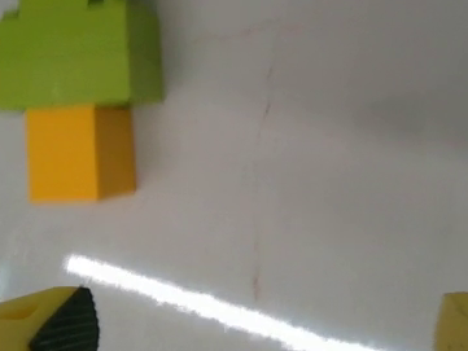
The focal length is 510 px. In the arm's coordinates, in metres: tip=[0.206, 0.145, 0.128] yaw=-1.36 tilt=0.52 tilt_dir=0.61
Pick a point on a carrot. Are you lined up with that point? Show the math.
Carrot: pixel (71, 39)
Going straight down, the gripper lands at: (326, 216)
Offset right in the image ~ -0.094 m
Offset up in the image ~ 0.069 m
Image right, in the arm's axes = (cos(yaw), sin(yaw)) = (cos(-1.36), sin(-1.36)) = (0.209, -0.978)
Image up, in the arm's axes = (-sin(yaw), cos(yaw)) = (0.978, 0.209)
Move = offset right * image right + offset up * image up = -0.094 * (0.209, -0.978) + 0.069 * (0.978, 0.209) = (0.048, 0.106) m
New position = tip + move = (0.206, 0.145) + (0.048, 0.106) = (0.254, 0.251) m
Distance to move = sqrt(0.048**2 + 0.106**2) = 0.116 m
Lined up (within 0.02 m)? 0.116 >= 0.02, so no
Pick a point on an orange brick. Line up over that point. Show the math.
Orange brick: pixel (78, 152)
Going straight down, the gripper lands at: (326, 216)
Offset right in the image ~ -0.094 m
Offset up in the image ~ 0.026 m
Image right, in the arm's axes = (cos(yaw), sin(yaw)) = (cos(-1.36), sin(-1.36)) = (0.209, -0.978)
Image up, in the arm's axes = (-sin(yaw), cos(yaw)) = (0.978, 0.209)
Move = offset right * image right + offset up * image up = -0.094 * (0.209, -0.978) + 0.026 * (0.978, 0.209) = (0.006, 0.097) m
New position = tip + move = (0.206, 0.145) + (0.006, 0.097) = (0.212, 0.242) m
Distance to move = sqrt(0.006**2 + 0.097**2) = 0.097 m
Already lined up (within 0.02 m)? 0.097 >= 0.02, so no
